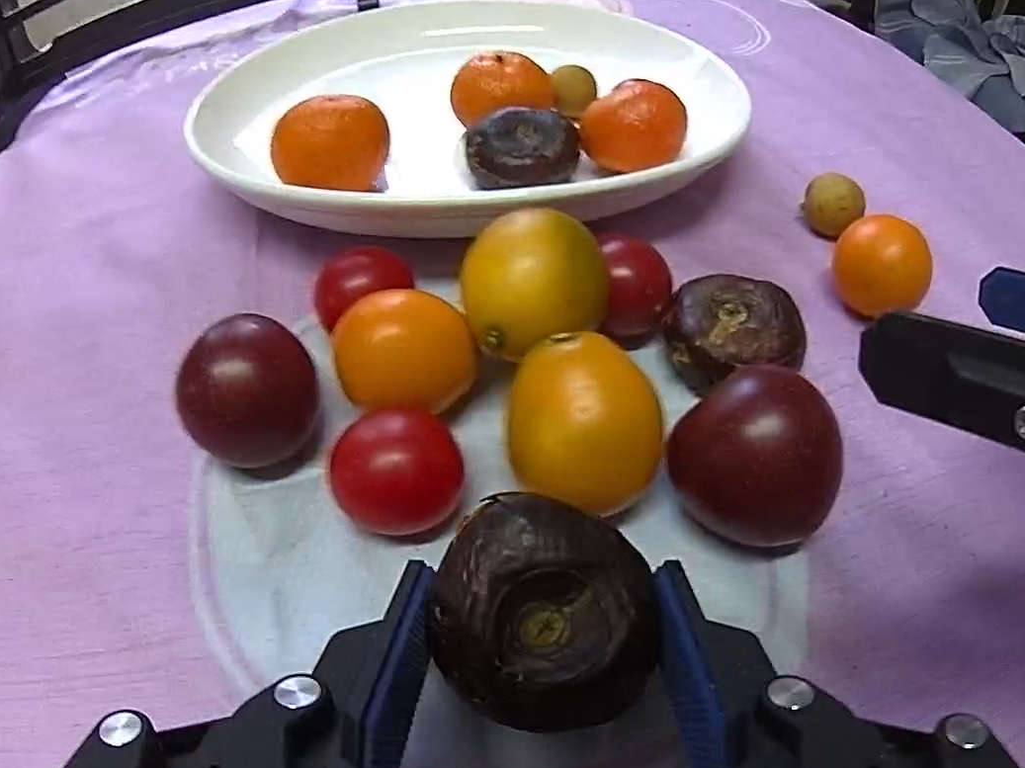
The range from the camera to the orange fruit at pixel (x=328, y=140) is 7.2 in.
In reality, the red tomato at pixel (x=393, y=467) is 1.2 in wide.
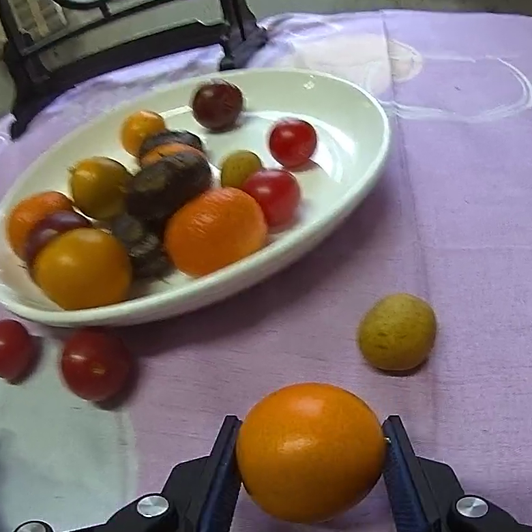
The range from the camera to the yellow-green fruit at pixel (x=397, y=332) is 5.5 in.
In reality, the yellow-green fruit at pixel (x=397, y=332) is 1.0 in wide.
